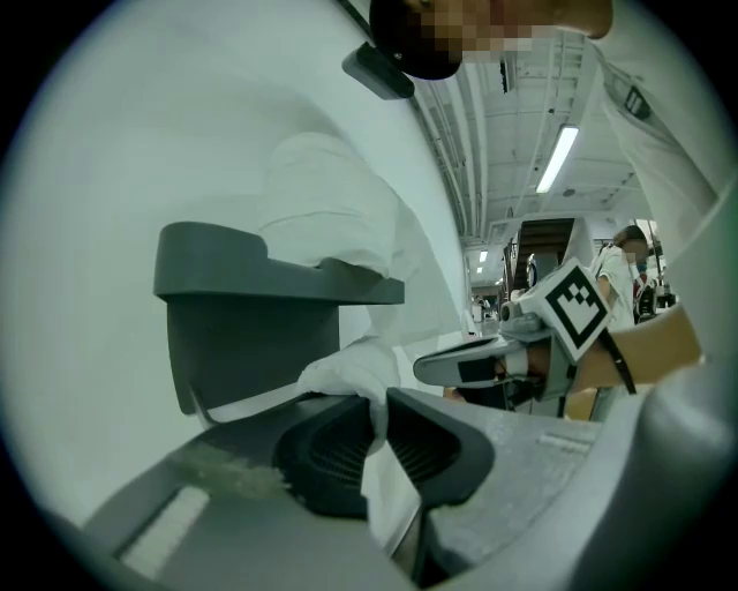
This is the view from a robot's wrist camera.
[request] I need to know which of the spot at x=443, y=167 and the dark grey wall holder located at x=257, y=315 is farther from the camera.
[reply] the spot at x=443, y=167
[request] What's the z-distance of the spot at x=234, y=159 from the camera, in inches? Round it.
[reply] 4 in
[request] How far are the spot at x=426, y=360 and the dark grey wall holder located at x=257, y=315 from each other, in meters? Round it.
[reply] 0.15 m
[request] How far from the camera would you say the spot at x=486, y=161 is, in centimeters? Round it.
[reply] 130 cm
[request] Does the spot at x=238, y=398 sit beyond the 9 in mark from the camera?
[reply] no
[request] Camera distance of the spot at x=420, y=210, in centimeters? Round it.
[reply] 61 cm
